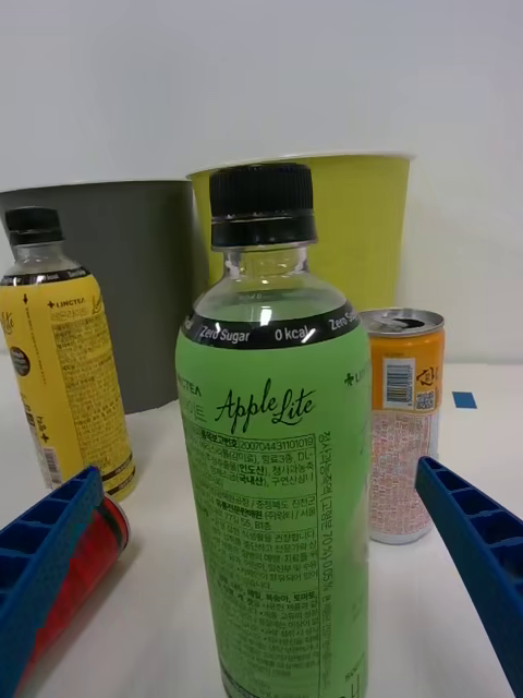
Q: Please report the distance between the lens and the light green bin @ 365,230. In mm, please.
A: 336 mm
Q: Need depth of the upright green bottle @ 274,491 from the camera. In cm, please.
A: 12.1 cm
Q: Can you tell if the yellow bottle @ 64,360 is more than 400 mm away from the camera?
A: No
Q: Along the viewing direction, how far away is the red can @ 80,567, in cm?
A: 21.0 cm
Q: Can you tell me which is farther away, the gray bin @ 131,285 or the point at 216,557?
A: The gray bin @ 131,285
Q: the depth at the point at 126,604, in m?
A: 0.228 m
